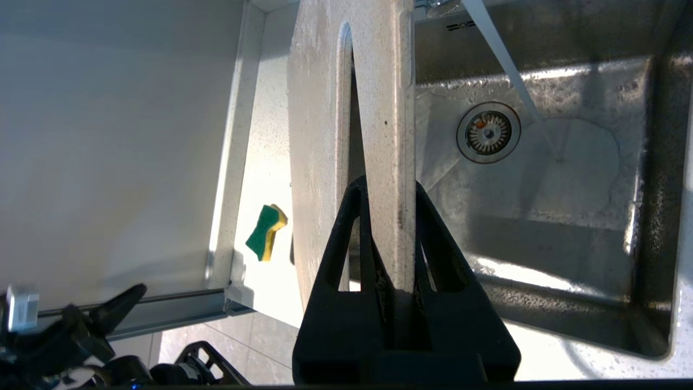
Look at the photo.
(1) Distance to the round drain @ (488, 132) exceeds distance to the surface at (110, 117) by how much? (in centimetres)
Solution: 12.0 centimeters
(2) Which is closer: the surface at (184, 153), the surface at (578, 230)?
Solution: the surface at (578, 230)
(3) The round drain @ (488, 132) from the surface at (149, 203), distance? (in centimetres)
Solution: 63.4 centimeters
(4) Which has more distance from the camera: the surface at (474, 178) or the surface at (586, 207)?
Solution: the surface at (474, 178)
